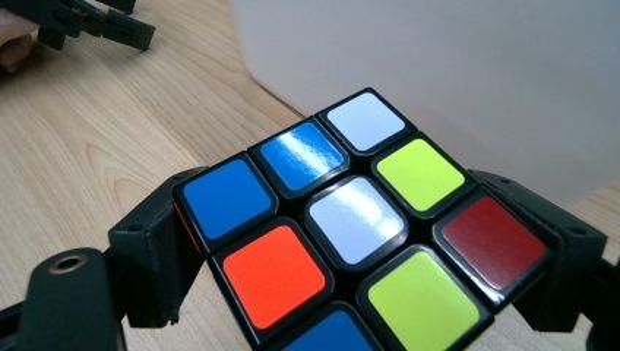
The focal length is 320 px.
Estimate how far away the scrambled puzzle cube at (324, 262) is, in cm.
7.0
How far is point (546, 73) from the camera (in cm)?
9.7
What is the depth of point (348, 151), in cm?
7.9
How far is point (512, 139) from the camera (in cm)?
12.2
